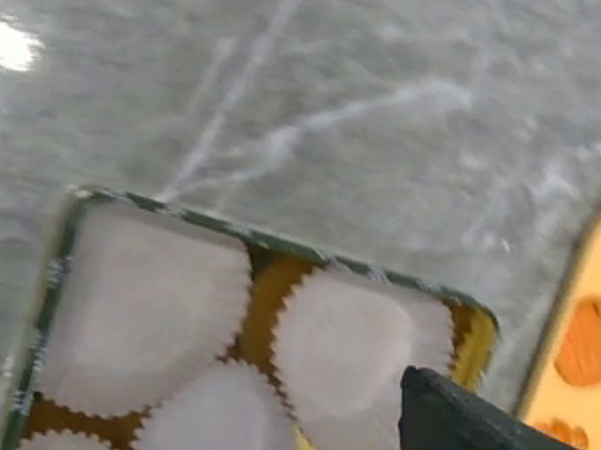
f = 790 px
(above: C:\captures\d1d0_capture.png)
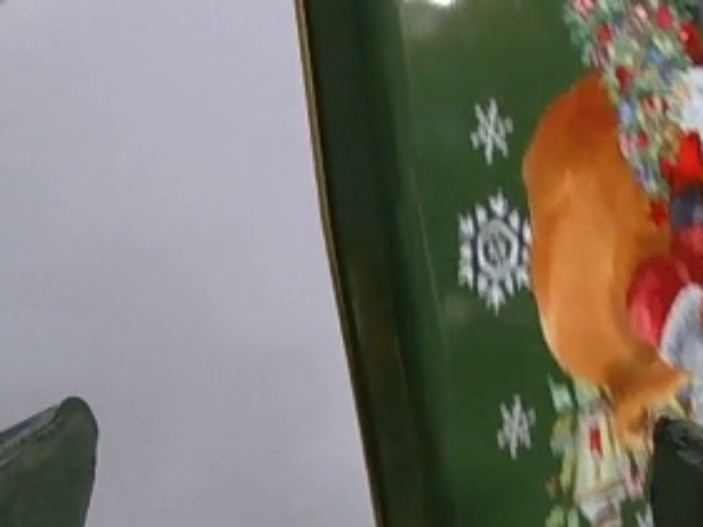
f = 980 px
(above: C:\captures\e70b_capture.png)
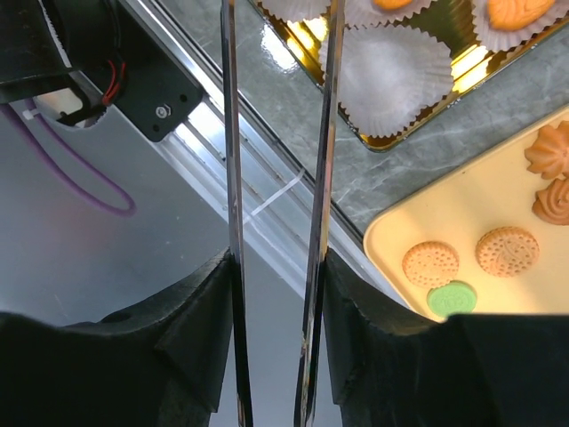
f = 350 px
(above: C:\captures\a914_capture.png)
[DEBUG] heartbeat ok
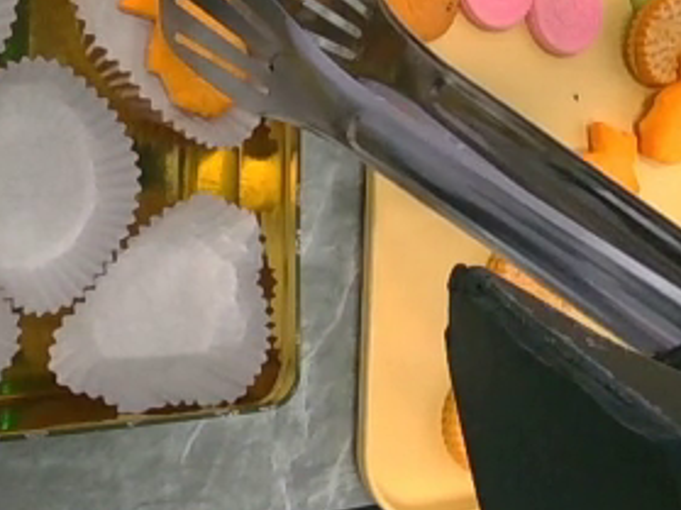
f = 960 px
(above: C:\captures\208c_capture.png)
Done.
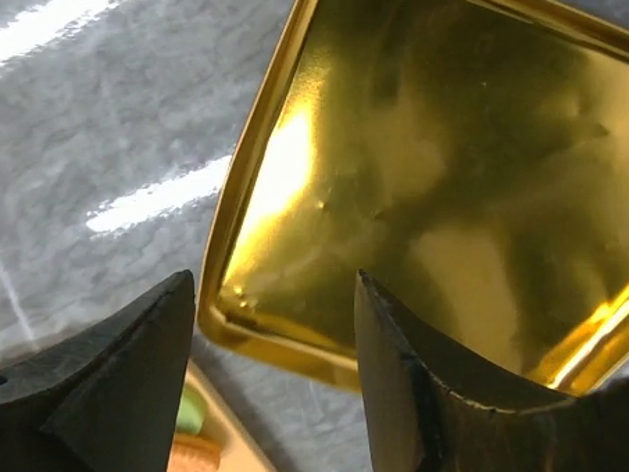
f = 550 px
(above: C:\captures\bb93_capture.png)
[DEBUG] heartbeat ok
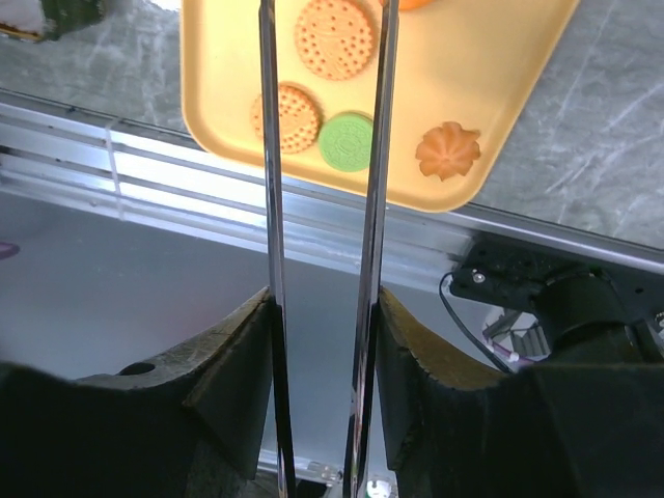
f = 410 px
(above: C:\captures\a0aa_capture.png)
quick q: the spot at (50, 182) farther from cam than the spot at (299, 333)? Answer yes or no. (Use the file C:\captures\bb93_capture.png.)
no
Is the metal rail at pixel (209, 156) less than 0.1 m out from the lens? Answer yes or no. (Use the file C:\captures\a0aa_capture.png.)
no
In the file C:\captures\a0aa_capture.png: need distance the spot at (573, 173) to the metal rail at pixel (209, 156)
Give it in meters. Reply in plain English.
The metal rail at pixel (209, 156) lies at a distance from the spot at (573, 173) of about 0.276 m.
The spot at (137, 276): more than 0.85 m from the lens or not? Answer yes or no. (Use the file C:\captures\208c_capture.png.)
no
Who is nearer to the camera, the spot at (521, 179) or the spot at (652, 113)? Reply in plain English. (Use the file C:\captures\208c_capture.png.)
Between the spot at (521, 179) and the spot at (652, 113), the one that comes first in depth is the spot at (521, 179).
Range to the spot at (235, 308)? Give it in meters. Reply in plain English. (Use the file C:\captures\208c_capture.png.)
The camera sees the spot at (235, 308) at a depth of 0.361 m.
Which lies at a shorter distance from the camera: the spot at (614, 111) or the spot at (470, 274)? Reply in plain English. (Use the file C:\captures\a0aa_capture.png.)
Out of the spot at (614, 111) and the spot at (470, 274), closest to the camera is the spot at (614, 111).
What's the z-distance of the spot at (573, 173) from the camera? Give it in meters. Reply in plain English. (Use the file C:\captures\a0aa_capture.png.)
The spot at (573, 173) lies at roughly 0.297 m from the camera.
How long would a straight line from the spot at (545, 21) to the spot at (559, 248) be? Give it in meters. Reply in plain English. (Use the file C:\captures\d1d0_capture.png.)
The distance of the spot at (545, 21) from the spot at (559, 248) is about 0.103 m.
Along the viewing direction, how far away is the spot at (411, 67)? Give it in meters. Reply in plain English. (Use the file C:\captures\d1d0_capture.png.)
Looking through the camera, the spot at (411, 67) is about 0.348 m away.
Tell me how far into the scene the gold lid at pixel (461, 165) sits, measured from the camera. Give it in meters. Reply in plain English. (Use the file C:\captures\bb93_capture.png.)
Looking through the camera, the gold lid at pixel (461, 165) is about 0.204 m away.
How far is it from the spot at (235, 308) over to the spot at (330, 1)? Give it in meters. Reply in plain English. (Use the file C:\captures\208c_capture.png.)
The Euclidean distance from the spot at (235, 308) to the spot at (330, 1) measures 0.127 m.
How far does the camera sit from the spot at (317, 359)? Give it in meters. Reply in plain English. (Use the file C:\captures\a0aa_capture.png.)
In camera coordinates, the spot at (317, 359) has a depth of 0.466 m.
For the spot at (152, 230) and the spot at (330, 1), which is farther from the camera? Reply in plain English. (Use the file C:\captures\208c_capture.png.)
Measured from the camera, the farther of the spot at (152, 230) and the spot at (330, 1) is the spot at (152, 230).
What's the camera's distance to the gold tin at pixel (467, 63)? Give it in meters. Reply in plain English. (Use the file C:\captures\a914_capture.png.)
The estimated depth of the gold tin at pixel (467, 63) from the camera is 0.228 m.
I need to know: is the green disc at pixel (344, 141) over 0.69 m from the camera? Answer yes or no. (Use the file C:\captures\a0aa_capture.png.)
no
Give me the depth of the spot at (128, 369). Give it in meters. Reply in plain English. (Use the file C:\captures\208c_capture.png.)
The z-distance from the camera to the spot at (128, 369) is 0.344 m.
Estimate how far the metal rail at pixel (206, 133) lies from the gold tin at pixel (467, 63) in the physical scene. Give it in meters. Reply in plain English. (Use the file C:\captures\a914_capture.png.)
The 3D distance between the gold tin at pixel (467, 63) and the metal rail at pixel (206, 133) comes to 0.208 m.
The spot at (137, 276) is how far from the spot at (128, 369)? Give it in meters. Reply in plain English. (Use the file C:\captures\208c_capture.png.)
Between the spot at (128, 369) and the spot at (137, 276), the distance is 0.034 m.
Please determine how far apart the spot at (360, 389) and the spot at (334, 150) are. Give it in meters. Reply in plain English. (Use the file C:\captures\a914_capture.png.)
Going straight from the spot at (360, 389) to the spot at (334, 150) covers 0.243 m.
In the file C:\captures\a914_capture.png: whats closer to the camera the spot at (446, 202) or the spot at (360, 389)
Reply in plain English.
Looking at the spot at (446, 202) and the spot at (360, 389), what sits nearer the lens is the spot at (360, 389).
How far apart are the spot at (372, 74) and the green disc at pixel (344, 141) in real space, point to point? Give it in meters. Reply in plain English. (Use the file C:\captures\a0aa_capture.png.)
The Euclidean distance from the spot at (372, 74) to the green disc at pixel (344, 141) measures 0.049 m.
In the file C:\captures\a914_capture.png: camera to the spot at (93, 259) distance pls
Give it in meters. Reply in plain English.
The distance from the camera to the spot at (93, 259) is 0.404 m.
